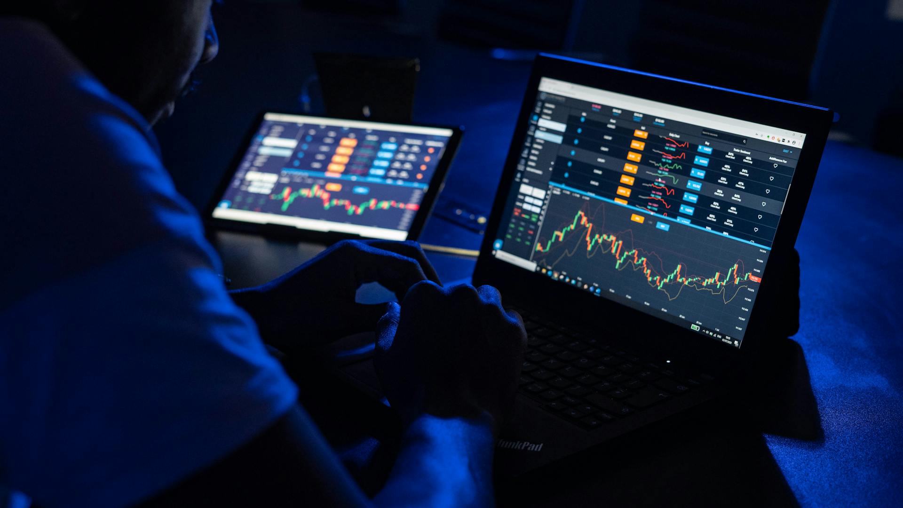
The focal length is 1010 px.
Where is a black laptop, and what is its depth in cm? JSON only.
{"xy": [639, 246], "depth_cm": 94.4}
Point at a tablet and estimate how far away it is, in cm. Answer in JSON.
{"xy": [333, 178], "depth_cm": 120.5}
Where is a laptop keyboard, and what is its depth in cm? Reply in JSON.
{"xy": [593, 376], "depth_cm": 88.9}
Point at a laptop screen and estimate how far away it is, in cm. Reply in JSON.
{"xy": [649, 205], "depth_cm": 94.4}
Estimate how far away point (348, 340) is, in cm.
95.4
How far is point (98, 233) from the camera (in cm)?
59.0
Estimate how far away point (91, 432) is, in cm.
57.9
